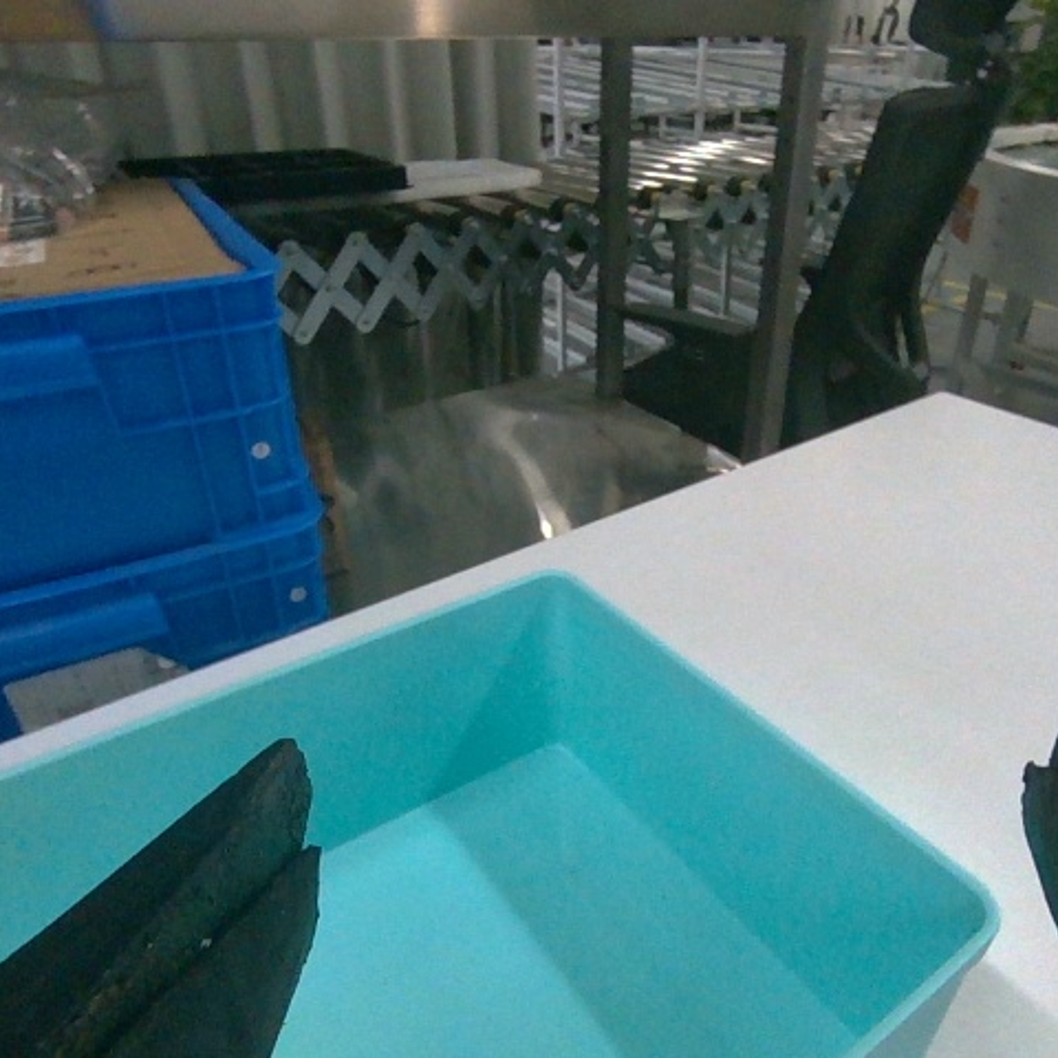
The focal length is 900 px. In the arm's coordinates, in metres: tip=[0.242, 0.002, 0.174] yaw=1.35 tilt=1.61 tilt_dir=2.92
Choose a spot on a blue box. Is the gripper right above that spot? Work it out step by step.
Blue box: pixel (605, 884)
Going straight down, the gripper lands: below the image
Offset right in the image ~ -0.007 m
Offset up in the image ~ 0.192 m
Image right, in the arm's axes = (cos(yaw), sin(yaw)) = (cos(1.35), sin(1.35)) = (0.219, 0.976)
Image up, in the arm's axes = (-sin(yaw), cos(yaw)) = (-0.976, 0.219)
Move = offset right * image right + offset up * image up = -0.007 * (0.219, 0.976) + 0.192 * (-0.976, 0.219) = (-0.189, 0.035) m
Target = tip + move = (0.242, 0.002) + (-0.189, 0.035) = (0.053, 0.037) m
Distance to move = sqrt((-0.189)**2 + 0.035**2) = 0.192 m
Lined up (within 0.02 m)? 0.192 >= 0.02, so no
